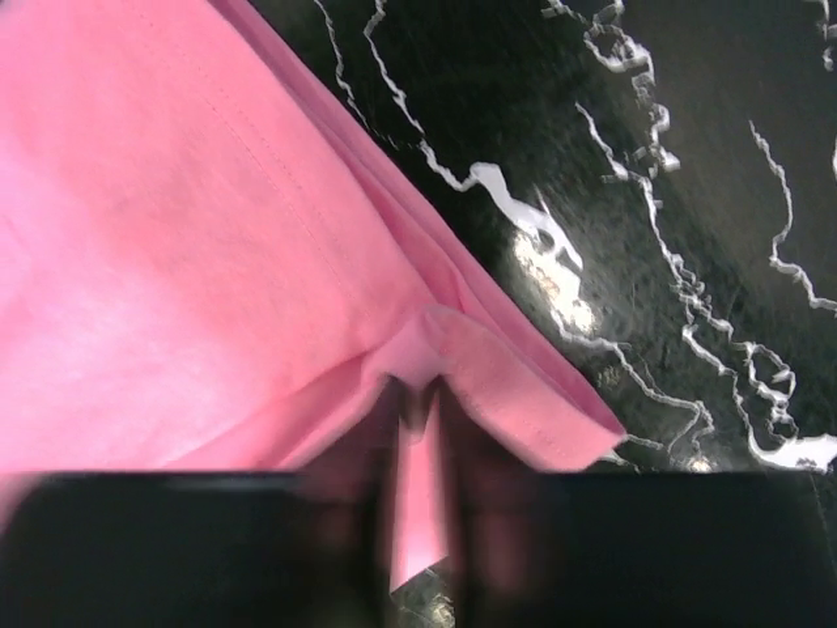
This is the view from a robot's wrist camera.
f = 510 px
Input: If we only count the gripper's forward direction, how far is the pink cloth at (222, 262) from the fingertips?
1: 37 mm
2: 25 mm
3: 17 mm
4: 12 mm
Output: 1
Input: How much left-right adjustment before the fingers are lined up with the pink cloth at (222, 262)?
1: right: 62 mm
2: left: 62 mm
Output: 2
